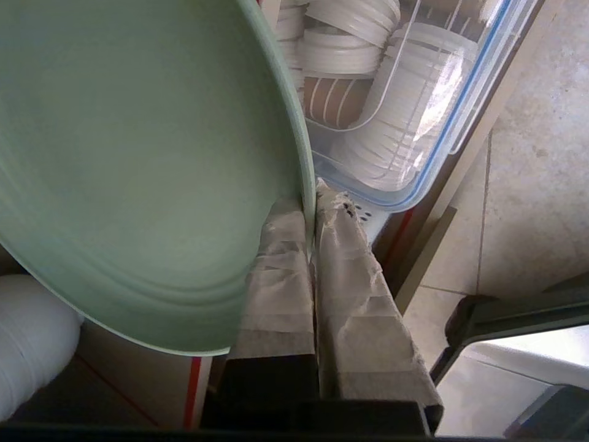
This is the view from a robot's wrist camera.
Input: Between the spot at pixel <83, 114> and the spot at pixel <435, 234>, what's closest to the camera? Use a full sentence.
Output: Depth-wise, of the spot at pixel <83, 114> and the spot at pixel <435, 234>, the nearer is the spot at pixel <83, 114>.
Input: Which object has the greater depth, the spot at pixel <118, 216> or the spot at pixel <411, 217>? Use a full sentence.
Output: Given the spot at pixel <118, 216> and the spot at pixel <411, 217>, the farther one from the lens is the spot at pixel <411, 217>.
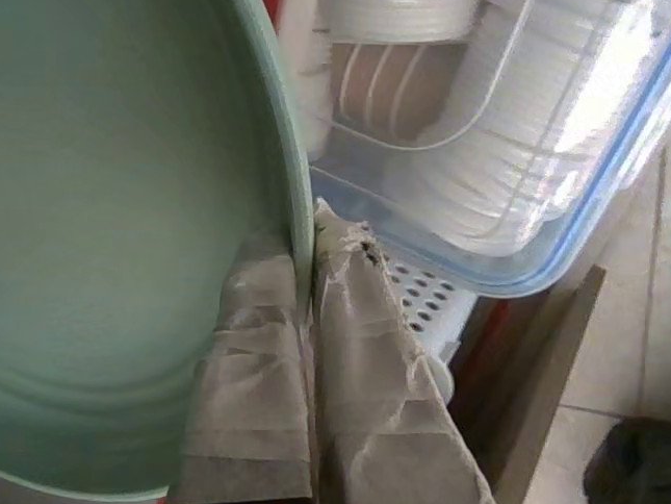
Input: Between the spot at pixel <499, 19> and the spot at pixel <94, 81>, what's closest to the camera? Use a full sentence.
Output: Depth-wise, of the spot at pixel <499, 19> and the spot at pixel <94, 81>, the nearer is the spot at pixel <94, 81>.
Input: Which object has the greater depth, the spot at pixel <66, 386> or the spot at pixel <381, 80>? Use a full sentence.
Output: Given the spot at pixel <66, 386> and the spot at pixel <381, 80>, the farther one from the lens is the spot at pixel <381, 80>.
